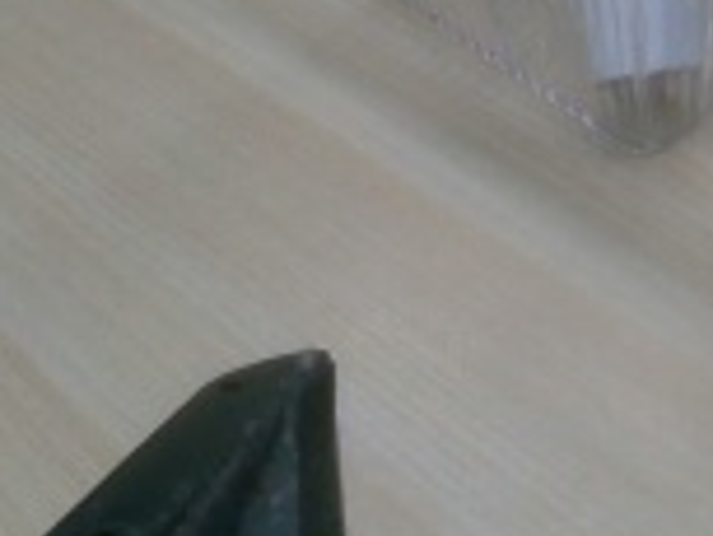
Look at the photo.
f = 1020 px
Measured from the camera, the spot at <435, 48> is 257 mm away.
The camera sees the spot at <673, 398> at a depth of 176 mm.
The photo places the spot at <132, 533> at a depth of 71 mm.
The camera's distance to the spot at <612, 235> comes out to 205 mm.
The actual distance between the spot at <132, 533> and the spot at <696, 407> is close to 128 mm.
